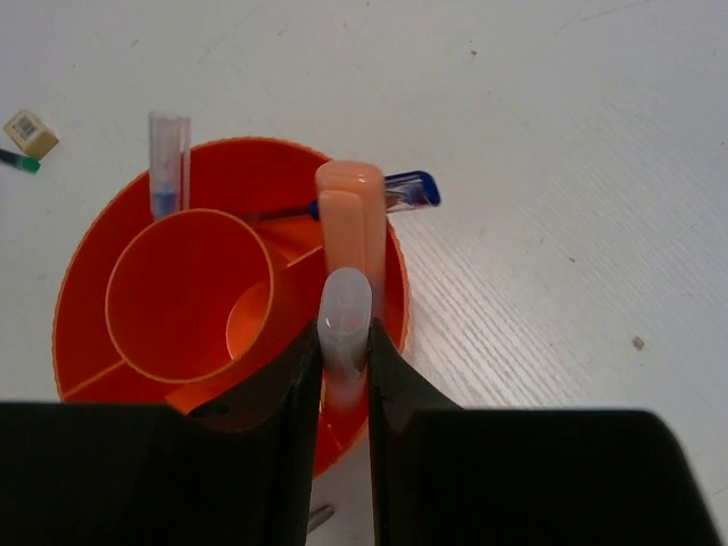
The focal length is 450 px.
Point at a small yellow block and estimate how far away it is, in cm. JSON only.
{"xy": [26, 130], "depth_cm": 32.5}
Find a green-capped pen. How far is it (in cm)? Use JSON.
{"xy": [26, 164], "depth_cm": 32.6}
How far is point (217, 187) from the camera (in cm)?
21.7
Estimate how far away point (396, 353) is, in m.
0.113
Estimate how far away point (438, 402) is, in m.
0.082
